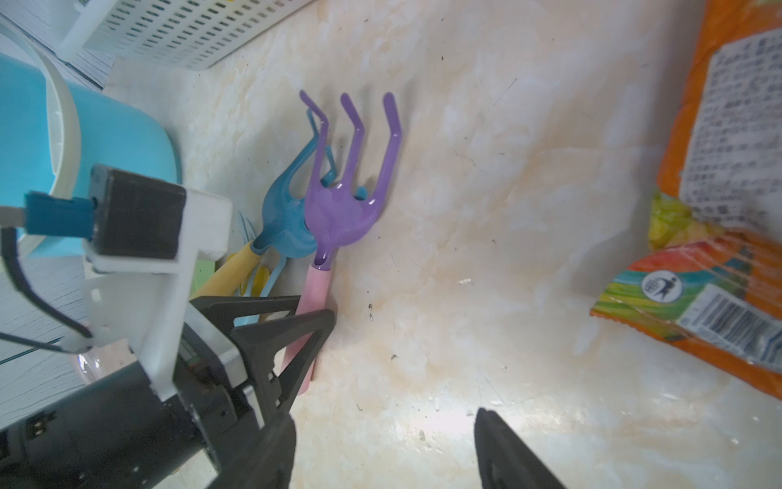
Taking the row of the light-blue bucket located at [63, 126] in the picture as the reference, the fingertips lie below it.
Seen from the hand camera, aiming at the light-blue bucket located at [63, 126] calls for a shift up.
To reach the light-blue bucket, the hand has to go left.
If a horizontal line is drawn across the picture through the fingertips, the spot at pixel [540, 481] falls below it.
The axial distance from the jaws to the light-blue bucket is 18.2 cm.
